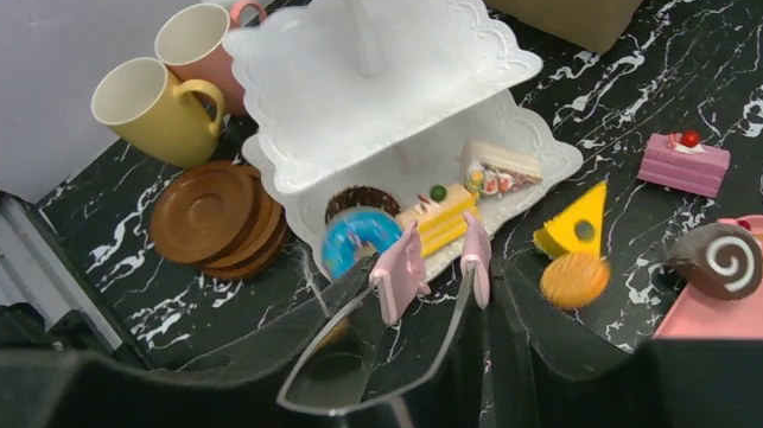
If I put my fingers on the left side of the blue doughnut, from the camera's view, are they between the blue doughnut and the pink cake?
no
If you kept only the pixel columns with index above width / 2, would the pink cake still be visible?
yes
